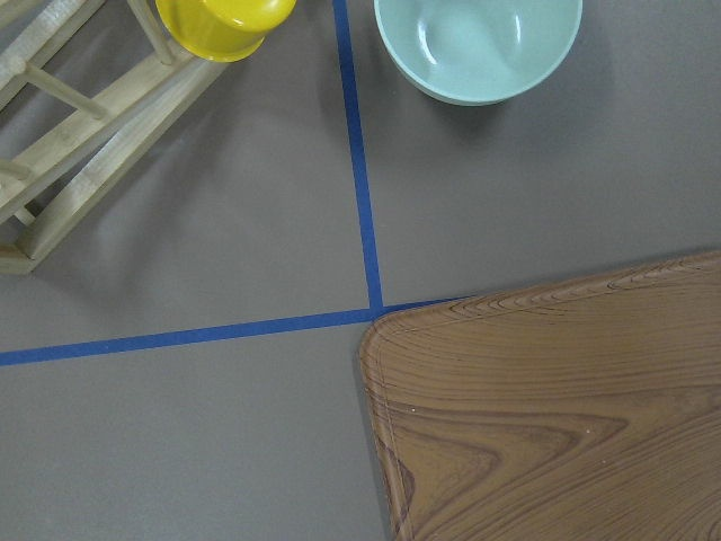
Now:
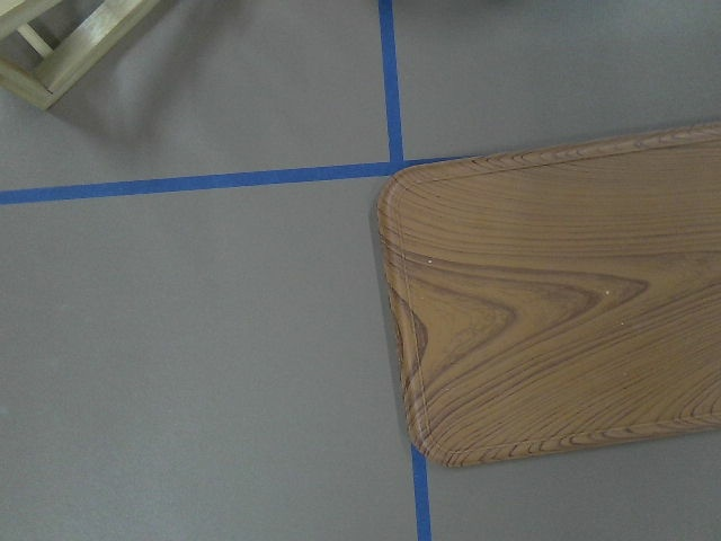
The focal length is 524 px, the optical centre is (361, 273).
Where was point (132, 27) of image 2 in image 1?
[110, 187]
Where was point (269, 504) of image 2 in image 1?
out of view
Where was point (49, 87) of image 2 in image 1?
[30, 255]
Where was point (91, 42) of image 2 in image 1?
[72, 208]
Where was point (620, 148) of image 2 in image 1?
[593, 289]
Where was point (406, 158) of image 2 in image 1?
[385, 304]
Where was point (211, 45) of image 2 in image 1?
[189, 202]
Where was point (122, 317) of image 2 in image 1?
[113, 473]
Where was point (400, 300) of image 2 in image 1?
[386, 448]
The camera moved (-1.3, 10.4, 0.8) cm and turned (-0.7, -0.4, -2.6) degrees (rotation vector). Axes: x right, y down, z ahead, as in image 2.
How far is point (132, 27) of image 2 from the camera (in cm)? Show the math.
Same point in image 1: (110, 187)
Lens distortion: small
With the camera's turn undone = (110, 187) rotated by (0.7, 0.4, 2.6) degrees = (118, 169)
Shift in y = 169 - 27 = 142 px
Pixels from centre = 169 - 273 = -104 px
Depth = (focal length * move down - pixels from centre * move ahead) / shift = (524 * 10.4 - (-104) * 0.8) / 142 = (5449.6 - (-83.2)) / 142 = 5532.8 / 142 = 39.0 cm
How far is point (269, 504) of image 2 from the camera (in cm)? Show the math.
Same point in image 1: out of view, so can't triangulate
Depth ≈ 38.2 cm
